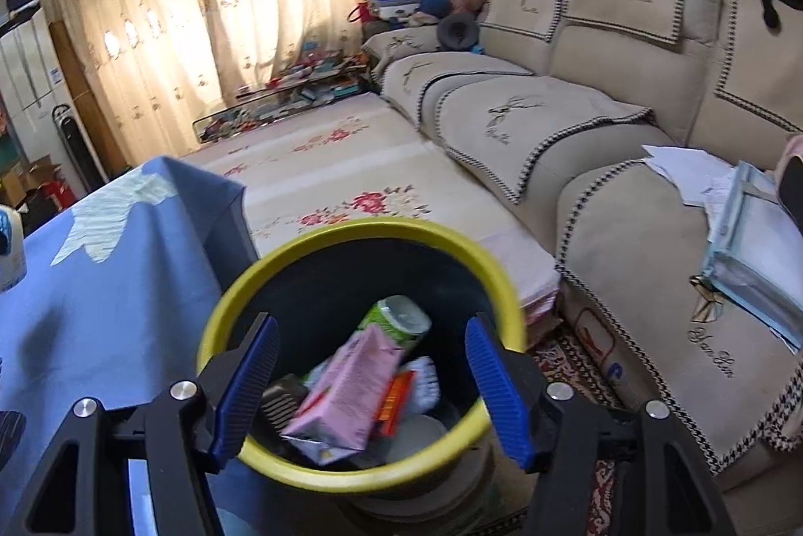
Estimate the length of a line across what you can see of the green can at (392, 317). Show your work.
True span ≈ 5.9 cm
Opposite edges: (371, 307), (427, 334)
Span in the image = √((427 - 371)² + (334 - 307)²) = 62 px
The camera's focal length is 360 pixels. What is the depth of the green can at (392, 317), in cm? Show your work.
Distance = focal length · true span / span in the image = 360 · 5.9 / 62 = 34.3 cm
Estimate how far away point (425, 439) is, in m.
0.280
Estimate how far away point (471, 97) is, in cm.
114.0
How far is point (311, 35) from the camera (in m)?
2.476
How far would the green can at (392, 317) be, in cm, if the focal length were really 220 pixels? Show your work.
Distance = focal length · true span / span in the image = 220 · 5.9 / 62 = 20.9 cm
